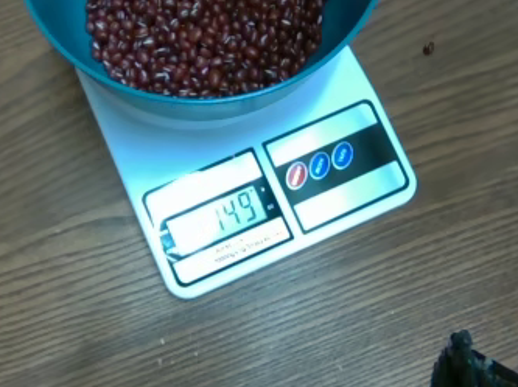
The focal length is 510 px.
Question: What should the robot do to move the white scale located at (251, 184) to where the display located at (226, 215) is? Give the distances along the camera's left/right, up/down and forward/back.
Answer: 1.4 cm left / 1.7 cm down / 0.2 cm back

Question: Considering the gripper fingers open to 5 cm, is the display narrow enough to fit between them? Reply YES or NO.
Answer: YES

